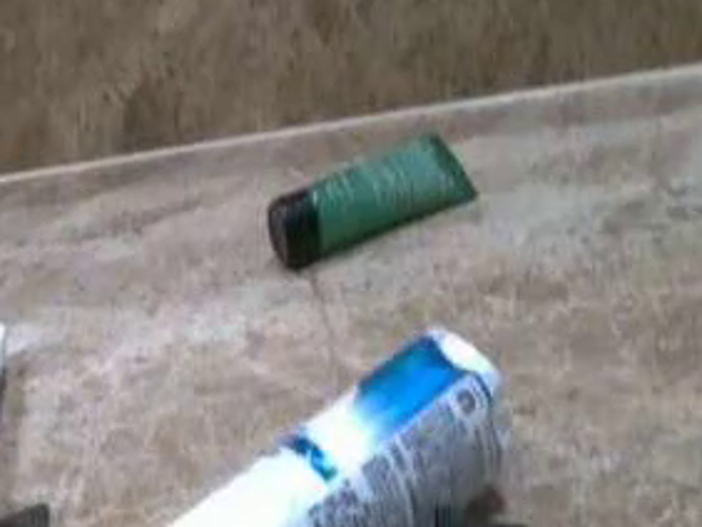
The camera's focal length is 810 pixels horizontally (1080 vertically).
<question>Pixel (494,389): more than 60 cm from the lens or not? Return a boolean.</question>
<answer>false</answer>
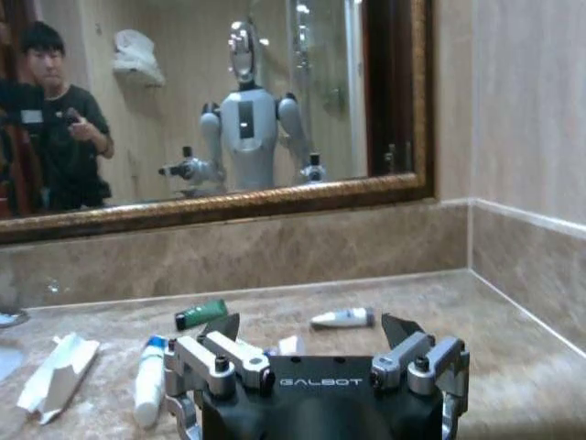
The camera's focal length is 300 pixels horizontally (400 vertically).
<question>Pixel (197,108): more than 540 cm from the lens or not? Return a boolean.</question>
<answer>false</answer>
